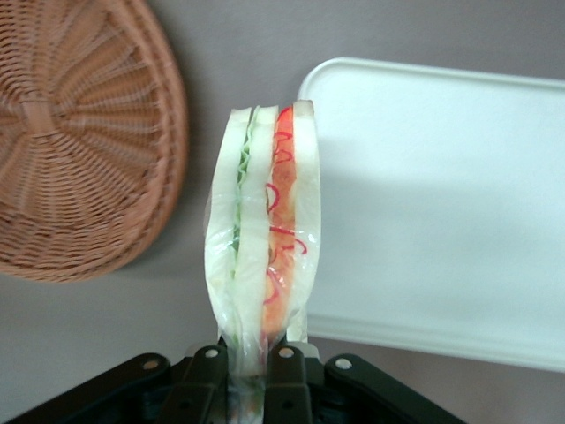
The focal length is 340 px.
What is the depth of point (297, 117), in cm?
18.2
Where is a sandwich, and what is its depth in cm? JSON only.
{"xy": [263, 238], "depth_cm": 15.0}
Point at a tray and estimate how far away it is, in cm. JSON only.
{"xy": [441, 203], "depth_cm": 31.3}
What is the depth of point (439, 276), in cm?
33.5
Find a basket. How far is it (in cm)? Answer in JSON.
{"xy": [79, 141], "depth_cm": 31.1}
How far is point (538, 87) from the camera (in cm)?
27.7
